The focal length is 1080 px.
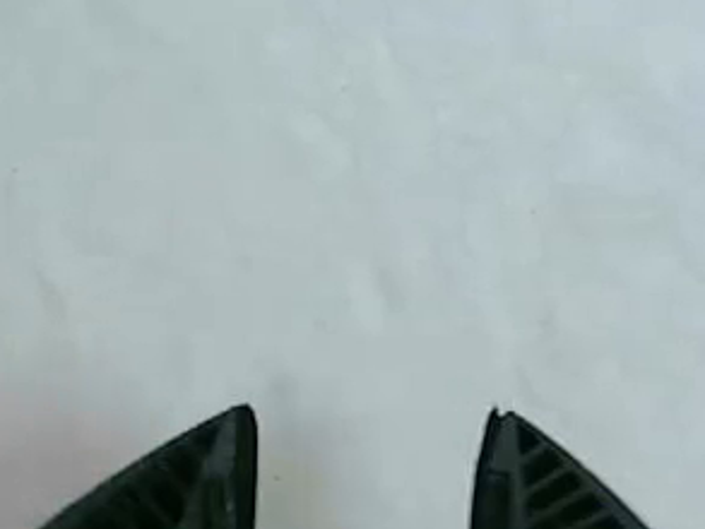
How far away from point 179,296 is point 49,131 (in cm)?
4.2

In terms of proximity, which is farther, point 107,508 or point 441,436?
point 441,436

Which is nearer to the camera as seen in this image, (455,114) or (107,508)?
(107,508)

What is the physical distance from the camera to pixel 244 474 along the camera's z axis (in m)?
0.138

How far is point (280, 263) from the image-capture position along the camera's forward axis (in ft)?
0.613

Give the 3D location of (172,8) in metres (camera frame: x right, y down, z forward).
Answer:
(-0.034, -0.048, 0.205)

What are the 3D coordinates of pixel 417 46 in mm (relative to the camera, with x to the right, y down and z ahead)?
(12, -39, 197)

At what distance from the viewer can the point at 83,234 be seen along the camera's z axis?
19.2 cm

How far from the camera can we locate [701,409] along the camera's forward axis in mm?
170

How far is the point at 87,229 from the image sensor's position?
19.3 cm

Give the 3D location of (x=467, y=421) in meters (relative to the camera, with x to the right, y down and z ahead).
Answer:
(0.019, 0.025, 0.173)

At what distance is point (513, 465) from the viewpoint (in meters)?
0.127

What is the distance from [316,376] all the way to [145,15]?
0.253ft

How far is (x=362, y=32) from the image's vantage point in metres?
0.199

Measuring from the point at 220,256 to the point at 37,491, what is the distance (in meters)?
0.050

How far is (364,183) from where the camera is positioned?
0.622 ft

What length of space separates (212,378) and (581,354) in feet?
0.200

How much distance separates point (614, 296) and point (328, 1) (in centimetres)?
7.5

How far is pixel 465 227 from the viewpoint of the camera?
7.28 inches

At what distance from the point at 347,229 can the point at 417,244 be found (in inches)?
0.49
